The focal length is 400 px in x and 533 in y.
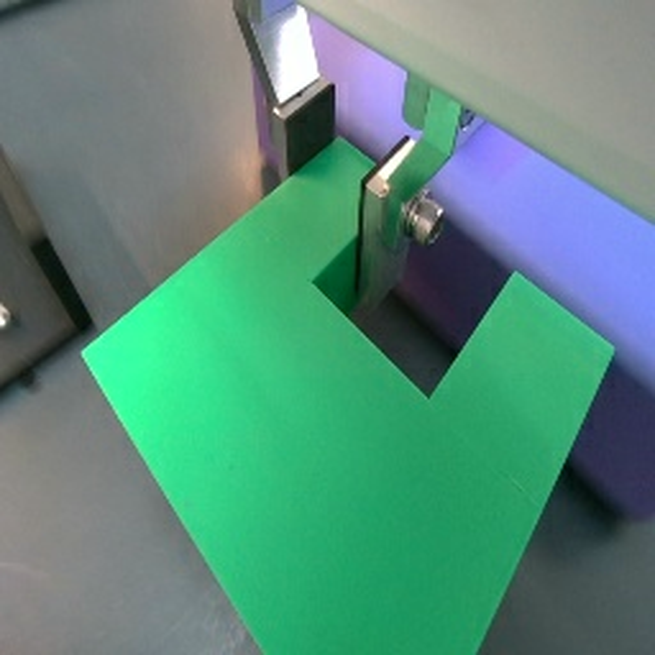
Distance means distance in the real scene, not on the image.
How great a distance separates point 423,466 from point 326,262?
0.055 m

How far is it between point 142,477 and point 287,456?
0.087 m

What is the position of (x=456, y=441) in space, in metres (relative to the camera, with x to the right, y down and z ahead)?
(0.036, 0.023, 0.104)

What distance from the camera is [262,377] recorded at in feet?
0.365

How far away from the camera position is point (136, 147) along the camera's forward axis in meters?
0.251

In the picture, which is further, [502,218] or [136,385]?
[502,218]

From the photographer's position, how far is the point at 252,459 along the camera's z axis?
0.102 meters

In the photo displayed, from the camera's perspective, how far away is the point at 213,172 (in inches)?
9.51

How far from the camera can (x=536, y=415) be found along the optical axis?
0.108 meters

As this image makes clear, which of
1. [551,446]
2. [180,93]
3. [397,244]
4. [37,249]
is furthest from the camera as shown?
[180,93]

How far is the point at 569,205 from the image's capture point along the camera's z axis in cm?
15.6

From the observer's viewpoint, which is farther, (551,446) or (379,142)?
(379,142)

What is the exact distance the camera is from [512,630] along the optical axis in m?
0.138

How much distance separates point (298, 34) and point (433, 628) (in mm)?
133

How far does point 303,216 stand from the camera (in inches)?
5.41

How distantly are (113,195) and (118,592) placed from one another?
164 mm

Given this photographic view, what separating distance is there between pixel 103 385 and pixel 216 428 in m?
0.034

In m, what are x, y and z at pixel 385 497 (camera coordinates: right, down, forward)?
(0.016, 0.032, 0.098)

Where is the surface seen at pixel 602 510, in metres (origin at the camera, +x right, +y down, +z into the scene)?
(0.112, 0.055, 0.157)

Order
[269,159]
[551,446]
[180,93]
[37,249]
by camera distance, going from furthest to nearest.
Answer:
[180,93] > [269,159] > [37,249] > [551,446]

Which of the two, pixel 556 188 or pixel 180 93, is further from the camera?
pixel 180 93

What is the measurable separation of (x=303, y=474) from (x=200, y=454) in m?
0.027

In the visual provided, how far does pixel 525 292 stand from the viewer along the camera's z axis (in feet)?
0.410
